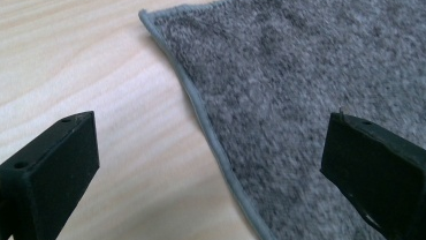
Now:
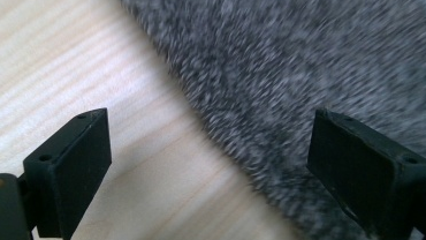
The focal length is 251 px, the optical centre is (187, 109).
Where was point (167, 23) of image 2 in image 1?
moved
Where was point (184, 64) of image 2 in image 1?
moved
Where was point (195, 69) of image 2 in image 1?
moved
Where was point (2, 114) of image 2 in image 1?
[163, 119]
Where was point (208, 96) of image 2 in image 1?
moved
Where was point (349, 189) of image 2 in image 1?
on the gripper
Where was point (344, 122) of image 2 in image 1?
on the gripper
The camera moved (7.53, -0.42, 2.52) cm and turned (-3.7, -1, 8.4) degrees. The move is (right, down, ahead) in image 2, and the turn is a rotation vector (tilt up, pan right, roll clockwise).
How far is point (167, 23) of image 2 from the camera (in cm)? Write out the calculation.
In image 1: it moved, so can't triangulate
Depth by eye ≈ 11.9 cm
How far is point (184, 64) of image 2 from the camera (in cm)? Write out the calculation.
In image 1: it moved, so can't triangulate
Depth by eye ≈ 11.7 cm
